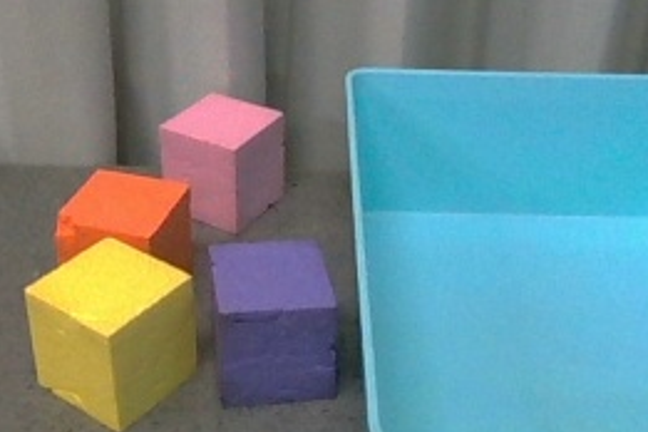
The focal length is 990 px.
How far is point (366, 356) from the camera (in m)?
0.377
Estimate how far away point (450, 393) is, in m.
0.509
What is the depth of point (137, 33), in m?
0.712
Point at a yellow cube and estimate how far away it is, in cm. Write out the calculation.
Position in the image: (112, 319)
Edges: (68, 264), (163, 397)
Span in pixels = sqrt((163 - 68)**2 + (397 - 264)**2) = 163 px
Physical span ~ 8.3 cm
Depth = focal length * physical span / span in pixels = 990 * 8.3 / 163 = 50.4 cm
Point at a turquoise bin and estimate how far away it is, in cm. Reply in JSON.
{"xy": [602, 261], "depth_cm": 61.1}
